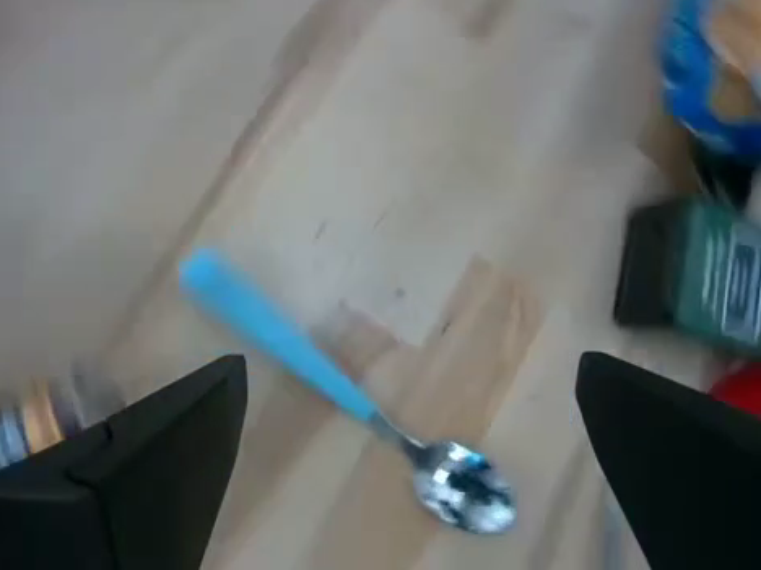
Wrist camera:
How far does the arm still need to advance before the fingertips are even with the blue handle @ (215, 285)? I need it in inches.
Looks like 2.9 in.
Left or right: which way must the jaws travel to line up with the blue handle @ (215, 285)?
The answer is left.
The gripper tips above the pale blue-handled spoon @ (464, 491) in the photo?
Yes.
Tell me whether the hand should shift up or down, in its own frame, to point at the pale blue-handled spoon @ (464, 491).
Move the gripper down.
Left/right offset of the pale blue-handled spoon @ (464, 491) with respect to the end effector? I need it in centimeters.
About 2.9 cm to the right.
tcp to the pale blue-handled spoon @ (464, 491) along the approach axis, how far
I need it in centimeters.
Around 7.2 cm to go.
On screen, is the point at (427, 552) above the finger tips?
No.
